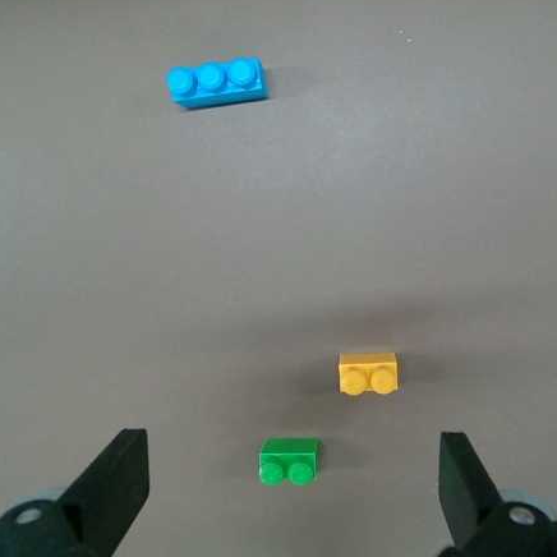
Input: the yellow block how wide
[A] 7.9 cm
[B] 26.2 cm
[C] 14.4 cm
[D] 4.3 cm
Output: D
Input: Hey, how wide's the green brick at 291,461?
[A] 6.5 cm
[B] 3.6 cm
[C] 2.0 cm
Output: A
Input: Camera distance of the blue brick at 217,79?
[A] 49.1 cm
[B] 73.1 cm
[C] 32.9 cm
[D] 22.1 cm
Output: A
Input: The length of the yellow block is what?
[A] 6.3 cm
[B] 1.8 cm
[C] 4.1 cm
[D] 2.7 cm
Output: A
